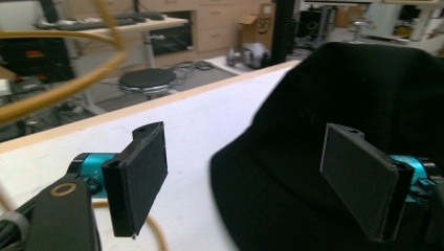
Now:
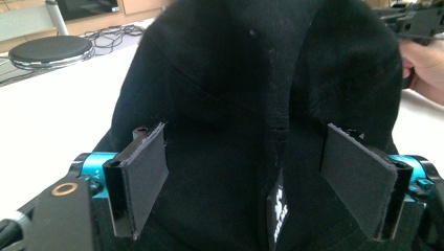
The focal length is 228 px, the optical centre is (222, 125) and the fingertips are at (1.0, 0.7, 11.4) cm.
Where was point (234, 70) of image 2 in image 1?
[344, 101]
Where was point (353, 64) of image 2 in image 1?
[433, 101]
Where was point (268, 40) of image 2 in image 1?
[377, 84]
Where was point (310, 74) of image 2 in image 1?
[401, 107]
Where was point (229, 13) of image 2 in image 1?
[345, 66]
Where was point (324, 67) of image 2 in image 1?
[410, 103]
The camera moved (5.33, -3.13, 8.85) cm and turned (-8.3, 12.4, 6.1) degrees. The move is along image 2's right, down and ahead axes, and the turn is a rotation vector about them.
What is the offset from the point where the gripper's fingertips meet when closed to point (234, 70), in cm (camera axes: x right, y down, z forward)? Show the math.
Same point in image 1: (344, 101)
Lens distortion: small
Corrected for the turn = (344, 101) rotated by (8.3, -12.4, -6.1) degrees = (284, 61)
Shift in x = 284 − 234 = 50 px
Pixels from centre = 284 − 222 = 62 px
Depth = (focal length × move right − pixels from centre × move ahead) / shift = (228 × 5.33 − 62 × 8.85) / 50 = (1215.24 − 548.7) / 50 = 666.54 / 50 = 13.3 cm
Right of the camera = (x − centre x) × depth / focal length = (234 − 222) × 13.3 / 228 = 0.7 cm
Down from the camera = (y − centre y) × depth / focal length = (70 − 125) × 13.3 / 228 = -3.2 cm
From the fingertips = (right, down, depth) − fingertips = (0.7, -3.2, 13.3) − (1.0, 0.7, 11.4) = (-0.3, -3.9, 1.9) cm
Between the fingers? no
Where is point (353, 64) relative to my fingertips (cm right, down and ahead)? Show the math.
Same point in image 1: (433, 101)
Lens distortion: small
Corrected for the turn = (433, 101) rotated by (8.3, -12.4, -6.1) degrees = (356, 56)
Shift in y = 56 − 64 = -8 px, too small to triangulate
Estimated depth ≈ 13.5 cm
Right of the camera = (x − centre x) × depth / focal length = (353 − 222) × 13.5 / 228 = 7.8 cm
Down from the camera = (y − centre y) × depth / focal length = (64 − 125) × 13.5 / 228 = -3.6 cm
From the fingertips = (right, down, depth) − fingertips = (7.8, -3.6, 13.5) − (1.0, 0.7, 11.4) = (6.8, -4.3, 2.1) cm
Between the fingers? no
